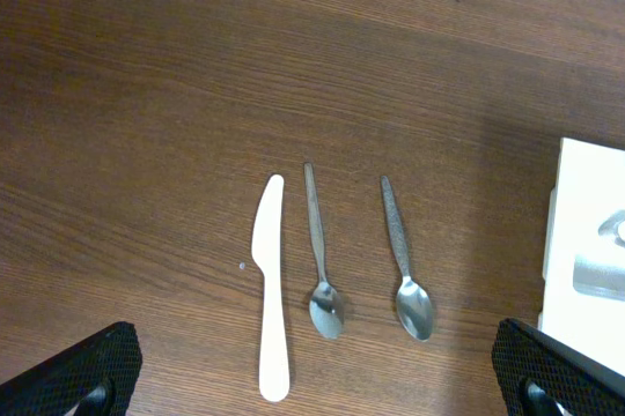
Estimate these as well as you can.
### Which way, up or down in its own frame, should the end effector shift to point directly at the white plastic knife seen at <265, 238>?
Down

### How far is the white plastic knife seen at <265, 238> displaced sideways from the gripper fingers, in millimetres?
Left by 43 mm

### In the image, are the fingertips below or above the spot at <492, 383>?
Above

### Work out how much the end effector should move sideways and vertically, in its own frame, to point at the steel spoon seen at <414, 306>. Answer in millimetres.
Right by 76 mm, then down by 128 mm

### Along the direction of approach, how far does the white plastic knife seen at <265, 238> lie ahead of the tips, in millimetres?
About 192 mm

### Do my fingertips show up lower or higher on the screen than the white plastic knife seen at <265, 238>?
Lower

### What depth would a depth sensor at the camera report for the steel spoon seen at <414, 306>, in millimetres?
About 297 mm

